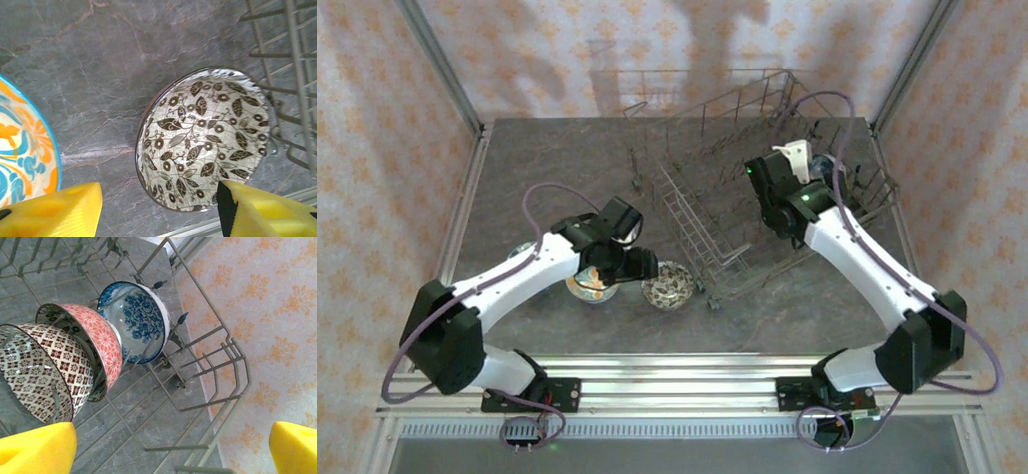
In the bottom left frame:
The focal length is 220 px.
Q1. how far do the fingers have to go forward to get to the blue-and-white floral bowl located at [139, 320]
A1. 26.4cm

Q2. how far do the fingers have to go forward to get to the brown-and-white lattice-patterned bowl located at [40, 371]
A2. 16.2cm

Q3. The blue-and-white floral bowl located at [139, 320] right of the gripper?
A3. No

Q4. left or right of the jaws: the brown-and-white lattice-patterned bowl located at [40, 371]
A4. Left

